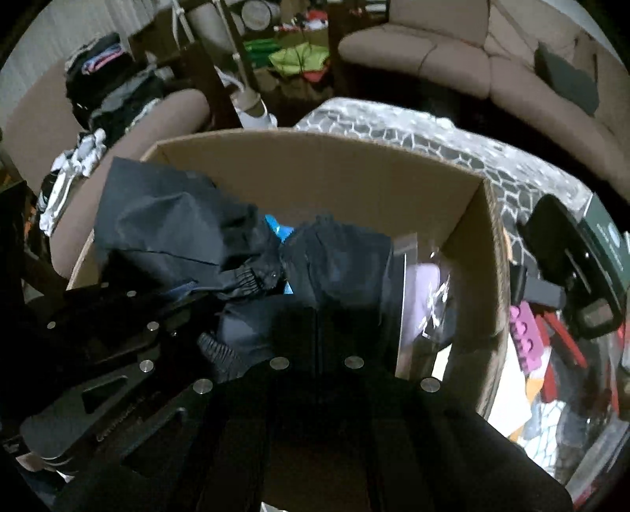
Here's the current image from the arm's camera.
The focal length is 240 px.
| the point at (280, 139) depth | 6.1 inches |
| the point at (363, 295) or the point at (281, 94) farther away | The point at (281, 94) |
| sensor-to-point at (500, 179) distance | 11.0 inches |
